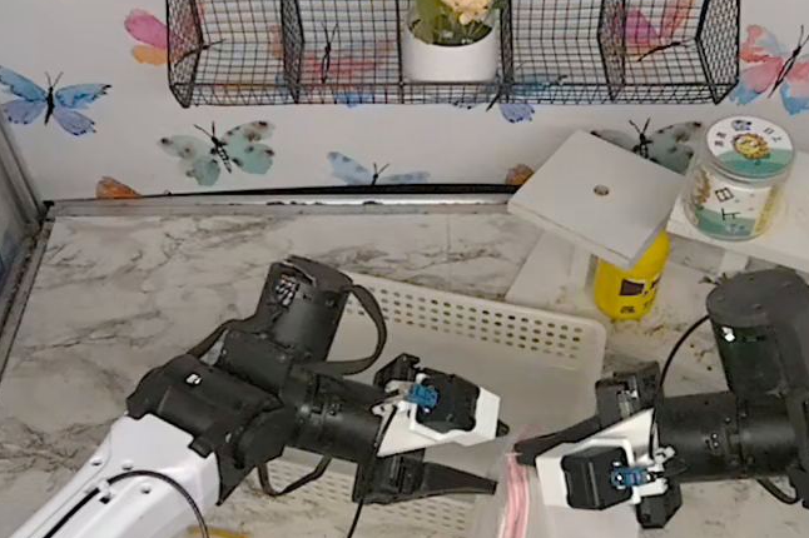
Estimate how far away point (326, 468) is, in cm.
70.3
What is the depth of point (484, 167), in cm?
125.1
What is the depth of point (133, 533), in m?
0.500
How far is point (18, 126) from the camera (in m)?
1.173
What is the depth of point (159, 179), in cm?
125.1
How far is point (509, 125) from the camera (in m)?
1.202
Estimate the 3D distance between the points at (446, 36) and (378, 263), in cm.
33.5
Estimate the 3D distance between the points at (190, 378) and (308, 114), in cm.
70.9
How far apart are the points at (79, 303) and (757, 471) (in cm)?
85.4
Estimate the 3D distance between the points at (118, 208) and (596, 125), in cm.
64.4
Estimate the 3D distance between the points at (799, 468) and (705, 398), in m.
0.084
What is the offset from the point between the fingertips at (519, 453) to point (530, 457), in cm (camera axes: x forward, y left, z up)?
-1.6, -0.6, 0.0
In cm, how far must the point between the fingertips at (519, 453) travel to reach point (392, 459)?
9.1
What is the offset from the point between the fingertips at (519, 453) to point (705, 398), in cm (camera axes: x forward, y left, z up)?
-6.6, -11.2, 4.6
